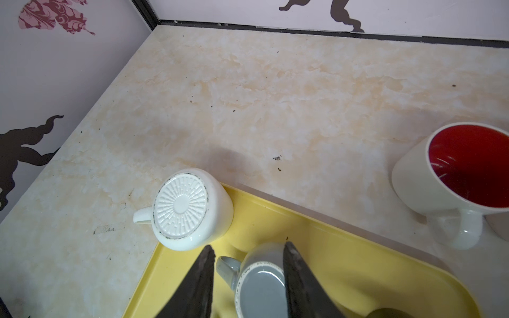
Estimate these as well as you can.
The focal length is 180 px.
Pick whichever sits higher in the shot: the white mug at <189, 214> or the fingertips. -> the white mug at <189, 214>
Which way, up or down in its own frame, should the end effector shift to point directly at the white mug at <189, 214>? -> down
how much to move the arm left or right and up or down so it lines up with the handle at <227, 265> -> left: 2.5 centimetres, down: 11.0 centimetres
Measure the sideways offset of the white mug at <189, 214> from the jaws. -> left: 6.9 centimetres
